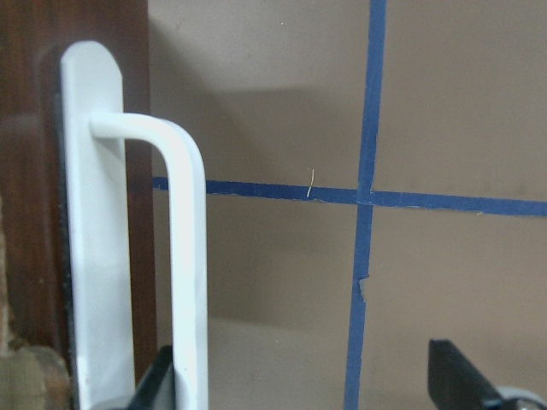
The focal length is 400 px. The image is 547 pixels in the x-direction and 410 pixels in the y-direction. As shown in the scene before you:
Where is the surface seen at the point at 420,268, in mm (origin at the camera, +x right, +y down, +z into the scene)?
(92, 43, 257)

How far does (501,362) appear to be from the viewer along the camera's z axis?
0.25 m

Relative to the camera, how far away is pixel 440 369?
5.26 inches

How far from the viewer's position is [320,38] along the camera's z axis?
25.5 centimetres

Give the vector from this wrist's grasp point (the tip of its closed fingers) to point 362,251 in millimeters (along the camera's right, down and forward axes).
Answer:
(45, -27, 104)

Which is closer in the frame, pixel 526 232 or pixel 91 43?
pixel 91 43

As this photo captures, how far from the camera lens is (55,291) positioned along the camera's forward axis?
0.13m

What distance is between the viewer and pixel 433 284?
25.6 centimetres

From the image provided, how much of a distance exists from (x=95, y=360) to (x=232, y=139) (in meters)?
0.17

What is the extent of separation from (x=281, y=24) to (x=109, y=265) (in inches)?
7.66

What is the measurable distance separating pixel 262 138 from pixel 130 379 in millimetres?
170

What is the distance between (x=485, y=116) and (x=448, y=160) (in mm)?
33

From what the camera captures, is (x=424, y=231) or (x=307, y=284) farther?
(x=307, y=284)

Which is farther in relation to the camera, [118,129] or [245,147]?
[245,147]

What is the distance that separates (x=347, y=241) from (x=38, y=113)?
0.20 metres

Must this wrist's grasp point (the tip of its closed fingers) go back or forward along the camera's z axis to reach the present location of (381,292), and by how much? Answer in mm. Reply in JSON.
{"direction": "forward", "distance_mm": 104}

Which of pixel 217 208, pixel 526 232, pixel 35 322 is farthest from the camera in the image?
pixel 217 208

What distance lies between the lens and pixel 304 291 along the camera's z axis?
275 mm

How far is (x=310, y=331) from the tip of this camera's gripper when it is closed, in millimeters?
122

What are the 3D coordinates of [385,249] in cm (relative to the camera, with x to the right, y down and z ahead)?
(7.0, 3.1, 26.0)

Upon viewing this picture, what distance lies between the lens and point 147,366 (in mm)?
184

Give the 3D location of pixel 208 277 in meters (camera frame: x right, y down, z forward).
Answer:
(-0.051, 0.055, 0.290)

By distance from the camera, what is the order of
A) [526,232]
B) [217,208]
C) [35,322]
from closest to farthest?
[35,322] < [526,232] < [217,208]

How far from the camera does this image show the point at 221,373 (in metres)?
0.30

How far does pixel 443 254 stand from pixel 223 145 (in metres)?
0.16

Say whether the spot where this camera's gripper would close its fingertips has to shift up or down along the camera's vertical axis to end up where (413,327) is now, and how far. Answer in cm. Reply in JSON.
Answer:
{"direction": "down", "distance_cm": 2.3}

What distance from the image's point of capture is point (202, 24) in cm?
27.1
